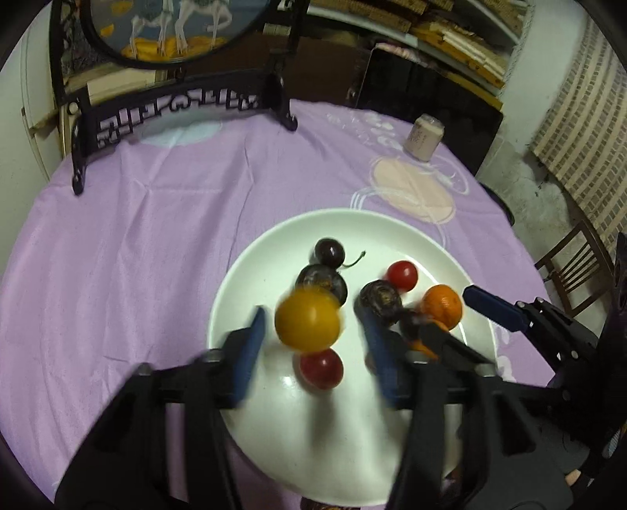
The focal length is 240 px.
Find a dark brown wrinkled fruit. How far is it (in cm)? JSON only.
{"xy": [318, 275], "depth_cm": 18.6}
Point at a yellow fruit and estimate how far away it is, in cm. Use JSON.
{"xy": [308, 323], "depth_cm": 9.7}
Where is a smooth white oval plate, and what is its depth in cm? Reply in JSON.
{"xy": [334, 447], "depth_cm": 12.7}
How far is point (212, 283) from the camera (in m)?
0.187
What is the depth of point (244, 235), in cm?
22.7
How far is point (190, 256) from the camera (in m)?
0.200
